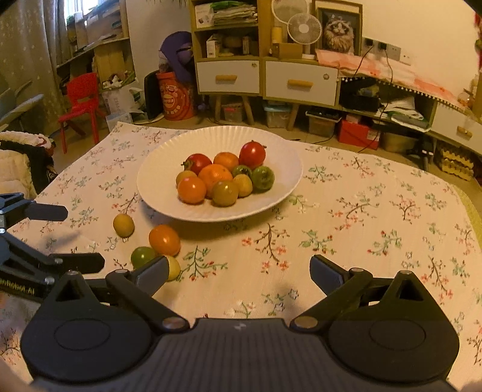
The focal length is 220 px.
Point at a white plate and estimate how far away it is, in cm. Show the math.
Location: (157, 187)
Opposite edges: (136, 182), (302, 165)
Apparent size = sqrt((302 - 136)^2 + (182 - 165)^2) = 167 px
Real size ≈ 20.5 cm
Depth = focal length * real size / apparent size = 220 * 20.5 / 167 = 27.0 cm
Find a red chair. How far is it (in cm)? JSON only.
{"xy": [80, 102], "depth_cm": 126.8}
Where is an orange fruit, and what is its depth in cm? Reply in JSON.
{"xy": [164, 240], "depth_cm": 21.4}
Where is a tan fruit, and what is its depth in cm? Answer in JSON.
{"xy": [123, 225], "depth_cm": 24.1}
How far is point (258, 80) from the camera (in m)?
1.027
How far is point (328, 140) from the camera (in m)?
1.095
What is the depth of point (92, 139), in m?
1.359
